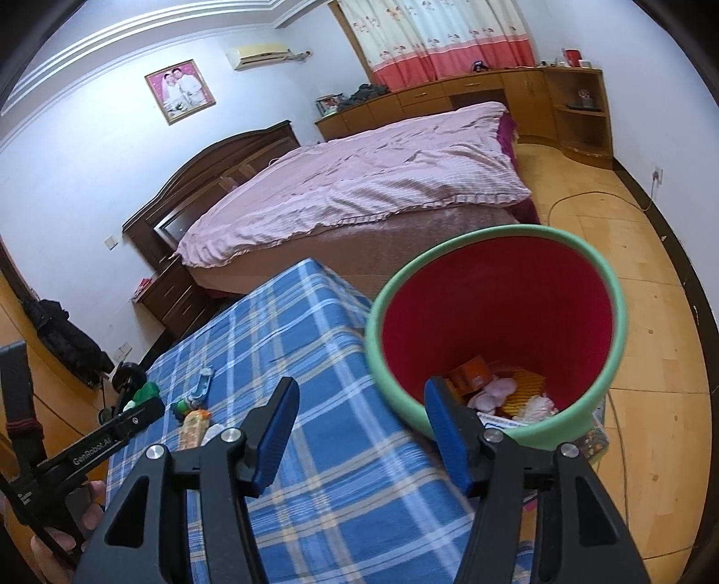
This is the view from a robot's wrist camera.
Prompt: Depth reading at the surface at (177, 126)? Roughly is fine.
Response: approximately 158 centimetres

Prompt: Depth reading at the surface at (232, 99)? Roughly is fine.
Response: approximately 193 centimetres

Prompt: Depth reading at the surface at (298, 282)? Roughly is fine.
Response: approximately 44 centimetres

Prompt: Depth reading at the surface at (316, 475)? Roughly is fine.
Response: approximately 20 centimetres

